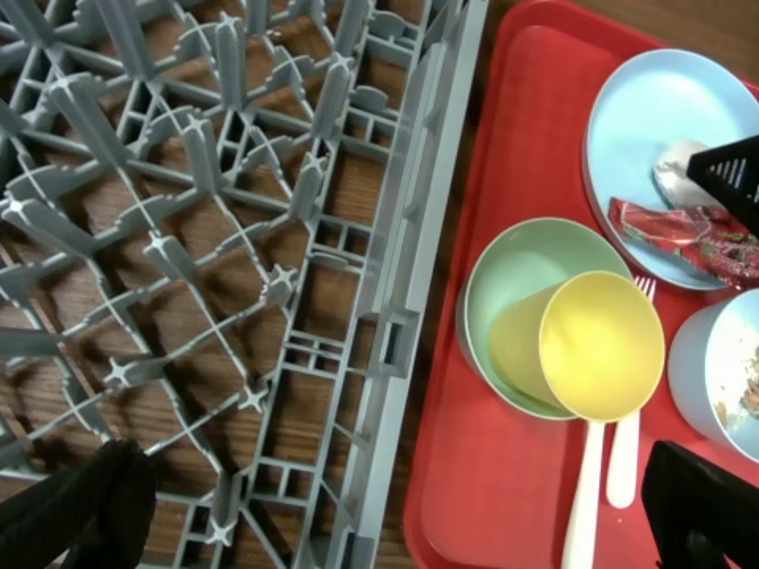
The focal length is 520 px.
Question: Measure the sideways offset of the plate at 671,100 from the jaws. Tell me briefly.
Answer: Roughly 21.6 cm right for the plate at 671,100.

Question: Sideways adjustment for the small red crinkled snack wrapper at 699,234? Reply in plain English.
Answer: Roughly 21.5 cm right for the small red crinkled snack wrapper at 699,234.

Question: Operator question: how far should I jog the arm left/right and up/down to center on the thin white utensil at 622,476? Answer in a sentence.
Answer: I'd say 15.2 cm right and 19.6 cm down.

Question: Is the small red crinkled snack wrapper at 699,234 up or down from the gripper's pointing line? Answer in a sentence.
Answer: To aim directly at the small red crinkled snack wrapper at 699,234, the end effector must shift, in its own frame, down.

